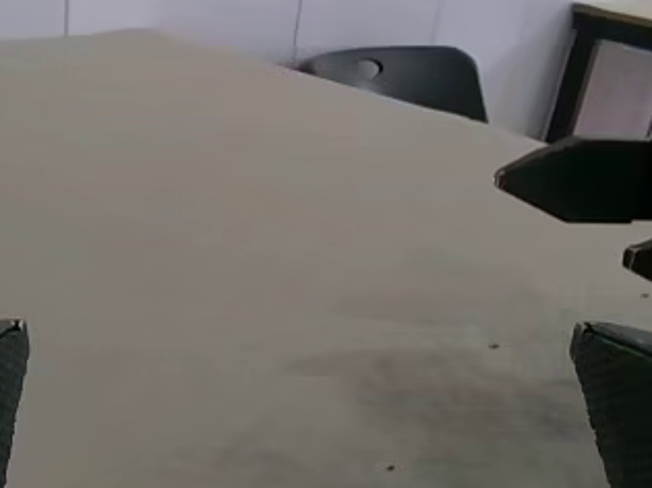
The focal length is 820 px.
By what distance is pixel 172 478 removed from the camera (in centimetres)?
23.5

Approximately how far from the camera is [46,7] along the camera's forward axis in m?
0.766

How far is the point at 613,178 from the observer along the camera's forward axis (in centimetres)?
27.5

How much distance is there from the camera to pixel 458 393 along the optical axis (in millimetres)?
307

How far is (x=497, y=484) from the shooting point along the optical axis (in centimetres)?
26.0

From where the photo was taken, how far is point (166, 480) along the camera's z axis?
233mm

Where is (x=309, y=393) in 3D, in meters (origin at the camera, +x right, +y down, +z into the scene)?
(-0.006, 0.053, 0.289)

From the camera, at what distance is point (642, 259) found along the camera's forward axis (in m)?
0.209

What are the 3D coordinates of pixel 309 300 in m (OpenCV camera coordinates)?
(-0.008, 0.025, 0.355)

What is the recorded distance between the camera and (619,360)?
0.098m

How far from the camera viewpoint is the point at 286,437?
0.263 meters
